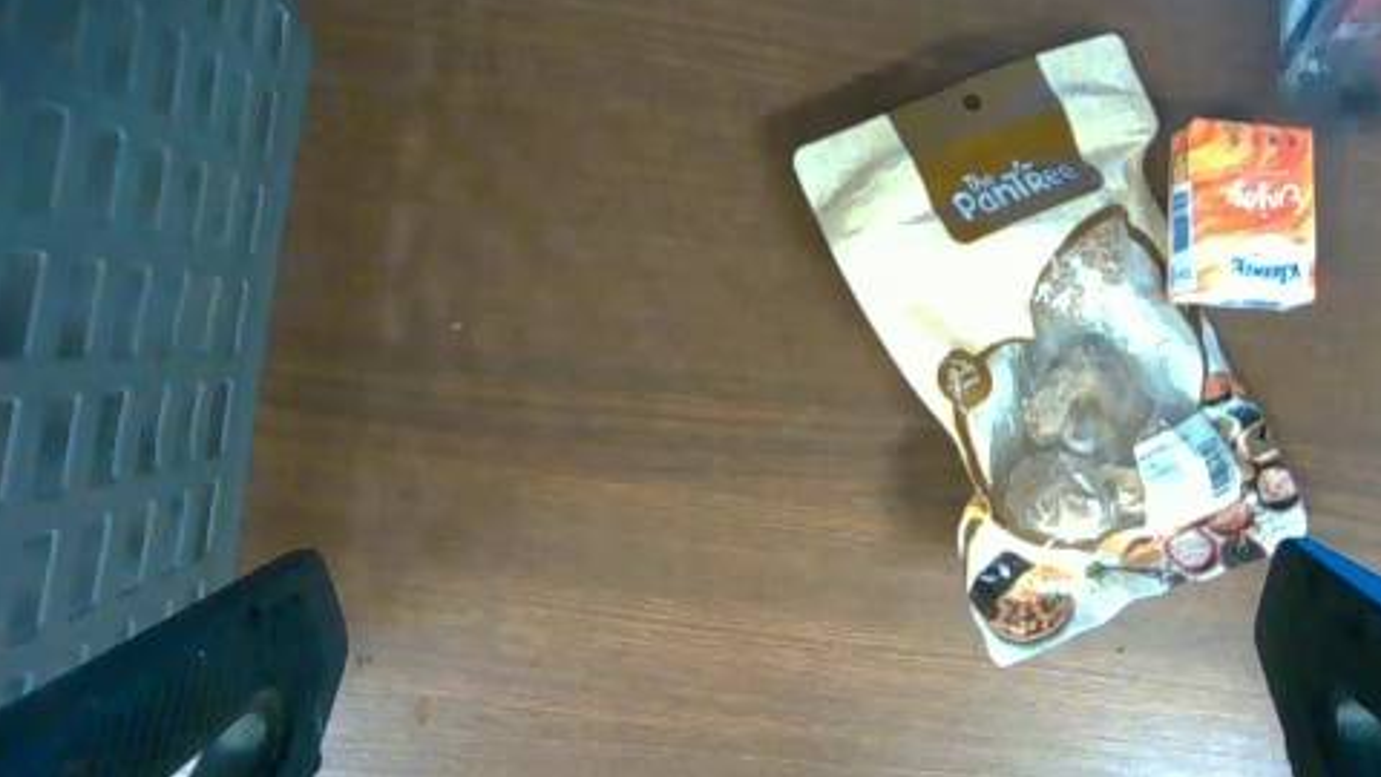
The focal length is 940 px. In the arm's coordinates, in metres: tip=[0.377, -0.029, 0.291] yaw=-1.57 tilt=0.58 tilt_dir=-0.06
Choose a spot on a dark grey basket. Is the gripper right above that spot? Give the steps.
Dark grey basket: pixel (99, 50)
Where the gripper would land: (775, 435)
Error right in the picture ≈ -0.189 m
Error up in the picture ≈ 0.111 m
Picture right, in the arm's axes = (cos(yaw), sin(yaw)) = (cos(-1.57), sin(-1.57)) = (0.001, -1.000)
Picture up, in the arm's axes = (-sin(yaw), cos(yaw)) = (1.000, 0.001)
Move = error right × picture right + error up × picture up = -0.189 × (0.001, -1.000) + 0.111 × (1.000, 0.001) = (0.111, 0.189) m
New position = tip + move = (0.377, -0.029) + (0.111, 0.189) = (0.488, 0.160) m
Distance to move = √(0.111² + 0.189²) = 0.219 m
Lined up (within 0.02 m)? 0.219 ≥ 0.02, so no
